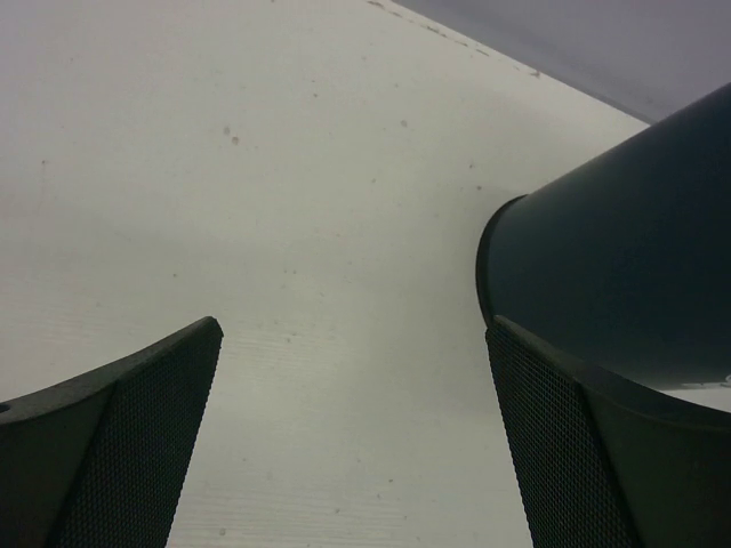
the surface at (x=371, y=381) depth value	38.5 cm
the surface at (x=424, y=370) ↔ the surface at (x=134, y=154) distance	30.5 cm
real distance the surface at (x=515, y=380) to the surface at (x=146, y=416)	9.3 cm
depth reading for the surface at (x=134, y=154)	35.3 cm
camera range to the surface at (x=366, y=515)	35.4 cm
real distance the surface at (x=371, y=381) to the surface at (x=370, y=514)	10.5 cm
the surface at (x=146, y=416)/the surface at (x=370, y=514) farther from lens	the surface at (x=370, y=514)
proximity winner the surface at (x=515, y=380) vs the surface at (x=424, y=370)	the surface at (x=515, y=380)
